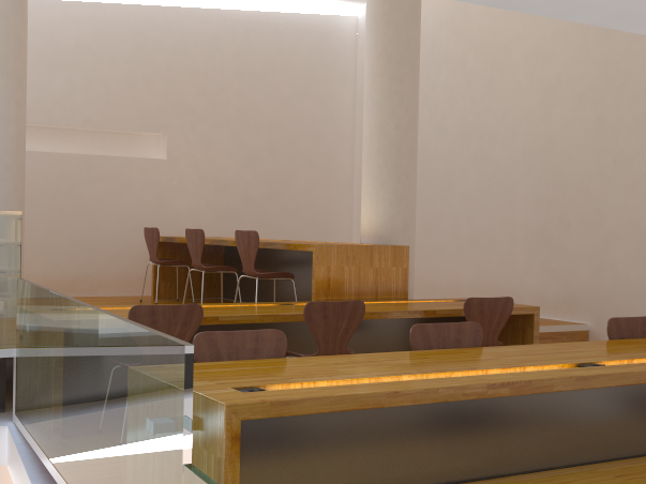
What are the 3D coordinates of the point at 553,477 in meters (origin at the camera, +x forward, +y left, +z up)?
(3.09, -0.75, -0.77)

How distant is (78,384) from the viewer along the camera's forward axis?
12.4 feet

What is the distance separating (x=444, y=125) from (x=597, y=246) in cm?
235

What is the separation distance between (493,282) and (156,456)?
6240 mm

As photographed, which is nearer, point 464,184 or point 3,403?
point 3,403

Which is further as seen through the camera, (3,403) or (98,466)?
(3,403)

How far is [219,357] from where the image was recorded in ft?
11.6

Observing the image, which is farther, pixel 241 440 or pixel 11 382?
pixel 11 382

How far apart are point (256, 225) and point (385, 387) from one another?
24.1ft

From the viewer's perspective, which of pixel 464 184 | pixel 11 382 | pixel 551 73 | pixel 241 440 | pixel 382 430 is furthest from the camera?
pixel 464 184

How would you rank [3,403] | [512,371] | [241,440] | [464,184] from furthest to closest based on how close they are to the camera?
[464,184], [3,403], [512,371], [241,440]

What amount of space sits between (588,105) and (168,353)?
19.0 ft

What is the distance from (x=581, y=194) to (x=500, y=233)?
3.41ft

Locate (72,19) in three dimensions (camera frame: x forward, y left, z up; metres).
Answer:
(9.15, 2.39, 2.12)

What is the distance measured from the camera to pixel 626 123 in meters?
7.31

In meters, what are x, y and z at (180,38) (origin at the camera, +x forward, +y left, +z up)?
(9.70, 1.44, 2.07)

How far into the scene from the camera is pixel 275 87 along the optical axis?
33.6 feet

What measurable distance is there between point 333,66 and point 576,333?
4498 mm

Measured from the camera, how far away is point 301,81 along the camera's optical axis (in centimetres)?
1041

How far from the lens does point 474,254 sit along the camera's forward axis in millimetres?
8887

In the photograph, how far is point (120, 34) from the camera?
9.39 m

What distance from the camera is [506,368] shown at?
3.38 metres

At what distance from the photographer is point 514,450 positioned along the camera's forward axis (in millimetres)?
3117
